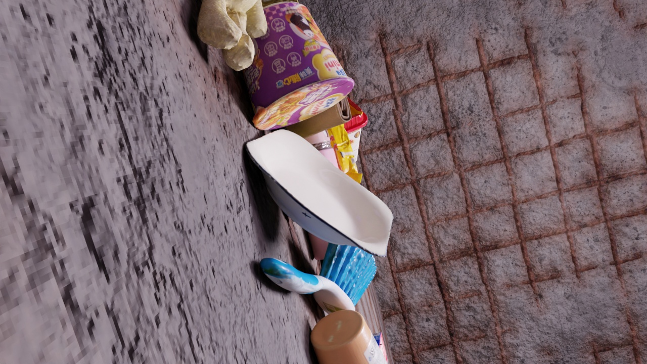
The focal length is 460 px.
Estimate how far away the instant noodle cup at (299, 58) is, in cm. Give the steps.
Endpoints: (282, 1), (282, 128)
Physical size ≈ 13.1 cm
Apparent size = 128 − 1 = 127 px
Depth = focal length × physical size / apparent size = 460 × 13.1 / 127 = 47.4 cm
